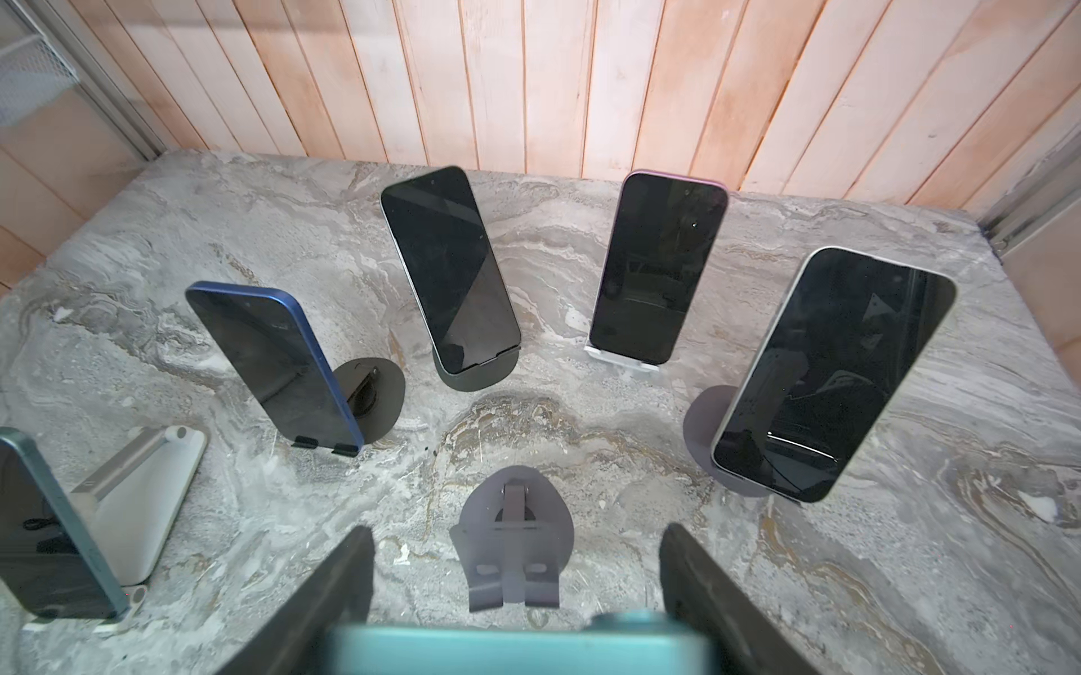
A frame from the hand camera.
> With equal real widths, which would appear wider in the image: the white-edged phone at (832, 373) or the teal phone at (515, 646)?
the teal phone
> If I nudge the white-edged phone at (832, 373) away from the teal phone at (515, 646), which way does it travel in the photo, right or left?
right
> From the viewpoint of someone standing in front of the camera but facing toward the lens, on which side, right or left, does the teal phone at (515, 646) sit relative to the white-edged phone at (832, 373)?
right
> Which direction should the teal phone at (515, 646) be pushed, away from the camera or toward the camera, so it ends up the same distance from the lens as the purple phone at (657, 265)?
away from the camera
